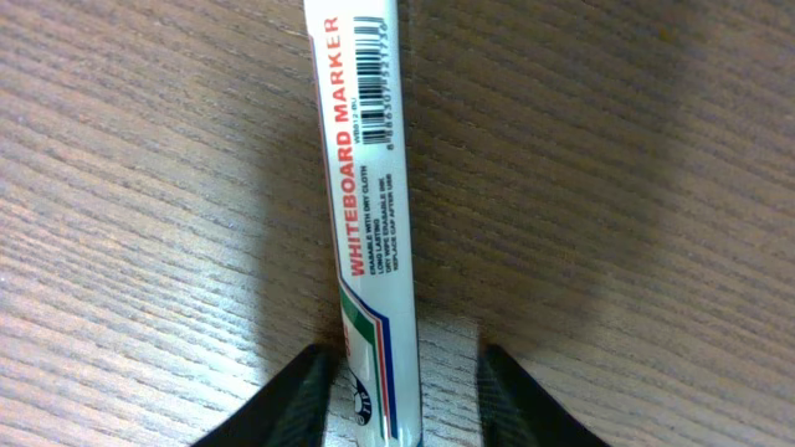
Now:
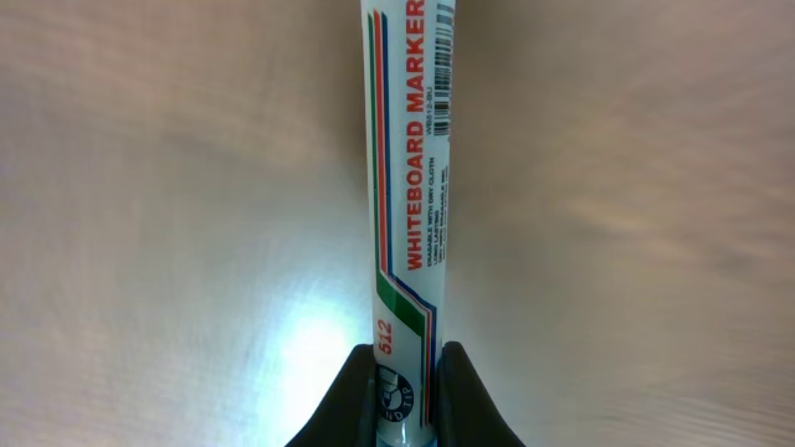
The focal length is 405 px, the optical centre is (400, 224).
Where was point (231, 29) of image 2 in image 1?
out of view
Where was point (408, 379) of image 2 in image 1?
moved
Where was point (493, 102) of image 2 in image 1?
out of view
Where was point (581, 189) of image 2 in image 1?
out of view
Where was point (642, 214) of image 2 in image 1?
out of view
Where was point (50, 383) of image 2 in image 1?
out of view
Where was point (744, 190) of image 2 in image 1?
out of view
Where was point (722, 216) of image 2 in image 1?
out of view
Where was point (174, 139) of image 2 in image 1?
out of view
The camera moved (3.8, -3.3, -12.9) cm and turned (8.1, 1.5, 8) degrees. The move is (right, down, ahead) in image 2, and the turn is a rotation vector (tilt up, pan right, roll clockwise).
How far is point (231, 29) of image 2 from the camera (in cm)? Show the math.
Same point in image 1: out of view, so can't triangulate
Depth by eye ≈ 20.2 cm
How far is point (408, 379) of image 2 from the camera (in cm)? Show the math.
Same point in image 1: it moved, so can't triangulate
Depth by eye ≈ 8.0 cm
